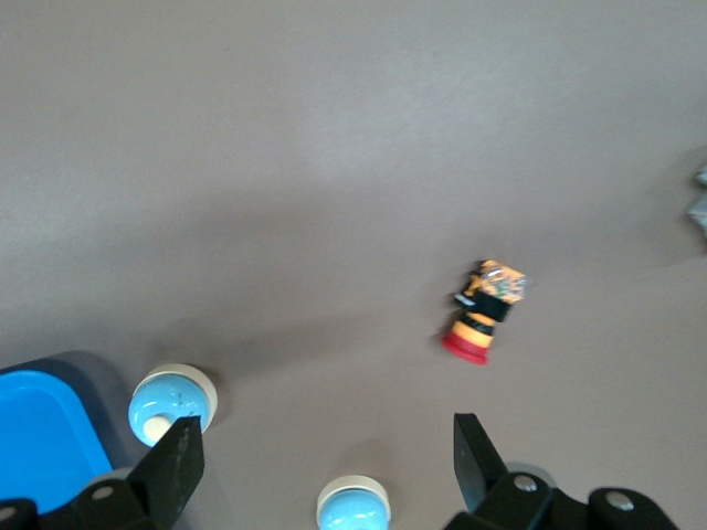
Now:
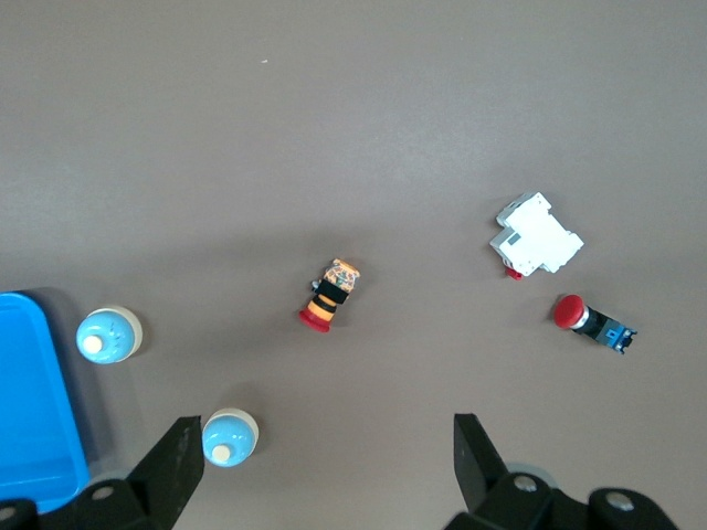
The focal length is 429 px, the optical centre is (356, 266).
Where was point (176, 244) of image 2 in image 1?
[253, 266]
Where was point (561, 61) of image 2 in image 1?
out of view
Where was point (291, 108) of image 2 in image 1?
[405, 47]
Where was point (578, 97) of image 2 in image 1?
out of view
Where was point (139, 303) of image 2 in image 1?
[208, 355]
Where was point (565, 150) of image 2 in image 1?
out of view
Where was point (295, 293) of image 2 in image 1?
[430, 312]
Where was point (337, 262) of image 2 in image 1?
[494, 265]
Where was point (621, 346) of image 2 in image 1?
out of view
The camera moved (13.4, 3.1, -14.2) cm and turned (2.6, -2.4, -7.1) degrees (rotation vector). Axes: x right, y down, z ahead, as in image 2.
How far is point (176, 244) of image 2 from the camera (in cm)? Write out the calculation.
Same point in image 1: (253, 266)
Lens distortion: small
Without the rotation = (253, 266) rotated by (-2.6, 2.4, 7.1) degrees = (271, 274)
Disparity in x = 271 - 176 = 95 px
Pixels from centre = 271 - 356 = -85 px
Depth = (focal length · move right - pixels from centre · move ahead) / disparity = (429 · 13.4 - (-85) · (-14.2)) / 95 = (5748.6 - 1207) / 95 = 4541.6 / 95 = 47.8 cm
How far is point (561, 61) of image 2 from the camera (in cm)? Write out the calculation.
Same point in image 1: out of view, so can't triangulate
Depth by eye ≈ 43.6 cm
